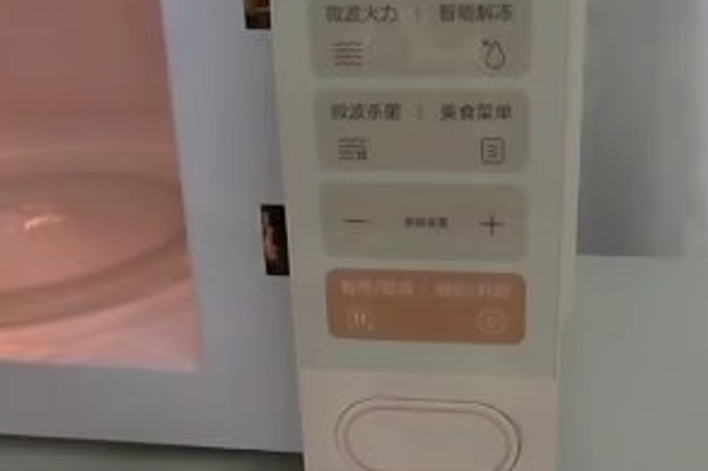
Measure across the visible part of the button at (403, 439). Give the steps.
True size: about 5.7 cm
Endpoints: (337, 439), (518, 439)
Size in the image = 518 - 337 = 181 px
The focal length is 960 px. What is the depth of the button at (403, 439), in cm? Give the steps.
Distance from the camera = focal length * true size / size in the image = 960 * 5.7 / 181 = 30.2 cm
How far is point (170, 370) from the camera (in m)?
0.331
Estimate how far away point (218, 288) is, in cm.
28.9
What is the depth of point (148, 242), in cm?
43.3
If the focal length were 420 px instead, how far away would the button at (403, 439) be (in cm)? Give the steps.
Distance from the camera = focal length * true size / size in the image = 420 * 5.7 / 181 = 13.2 cm
